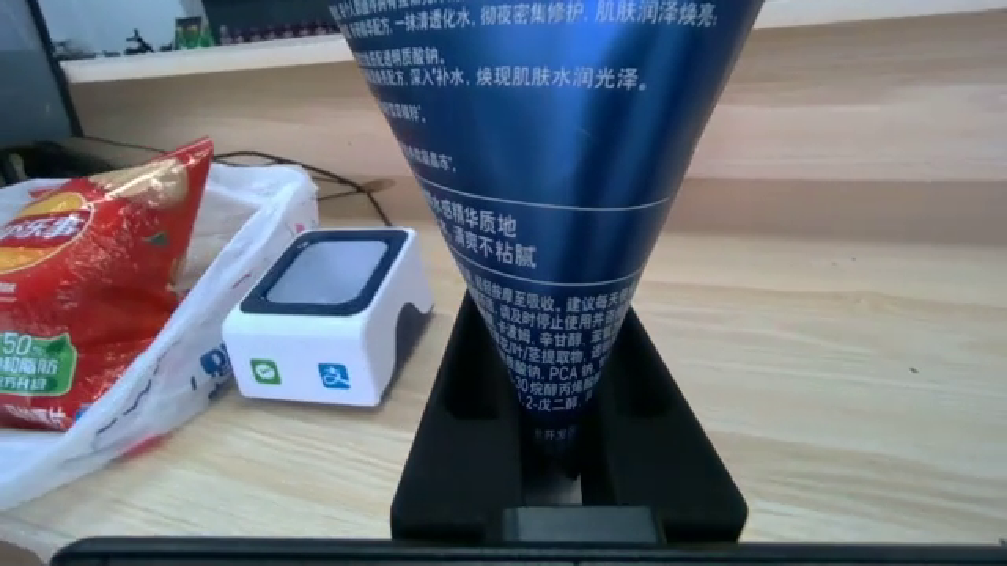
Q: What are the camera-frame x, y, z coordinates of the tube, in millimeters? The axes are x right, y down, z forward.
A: (4, -10, 60)
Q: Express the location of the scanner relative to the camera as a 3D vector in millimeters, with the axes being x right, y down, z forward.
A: (-94, 15, 295)
